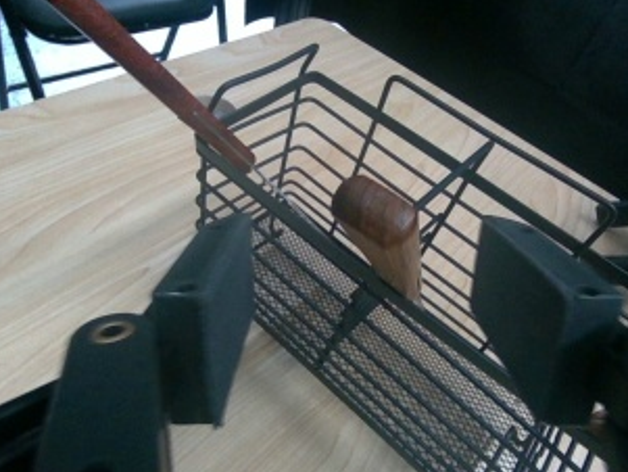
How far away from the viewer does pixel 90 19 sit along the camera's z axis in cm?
13.8

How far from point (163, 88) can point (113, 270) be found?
159 mm

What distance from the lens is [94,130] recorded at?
359 millimetres

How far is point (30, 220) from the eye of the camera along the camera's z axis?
29.4 cm

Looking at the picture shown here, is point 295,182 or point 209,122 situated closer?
point 209,122

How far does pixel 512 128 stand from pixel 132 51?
4.268ft

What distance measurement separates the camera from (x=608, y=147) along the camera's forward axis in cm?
111.4

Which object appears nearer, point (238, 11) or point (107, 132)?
point (107, 132)

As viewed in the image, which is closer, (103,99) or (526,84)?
(103,99)

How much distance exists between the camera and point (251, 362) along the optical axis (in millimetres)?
262

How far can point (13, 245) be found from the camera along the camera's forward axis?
0.28 m

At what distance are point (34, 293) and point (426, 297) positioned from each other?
0.25 m

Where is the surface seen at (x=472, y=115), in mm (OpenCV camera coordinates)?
(174, -131, 490)

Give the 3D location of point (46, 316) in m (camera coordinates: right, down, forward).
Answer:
(-0.150, 0.045, 0.256)

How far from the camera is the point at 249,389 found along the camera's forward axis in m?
0.25

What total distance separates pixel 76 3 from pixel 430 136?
0.36m

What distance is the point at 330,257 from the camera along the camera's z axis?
0.17 meters

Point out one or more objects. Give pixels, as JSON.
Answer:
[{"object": "wire basket", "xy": [382, 328]}]
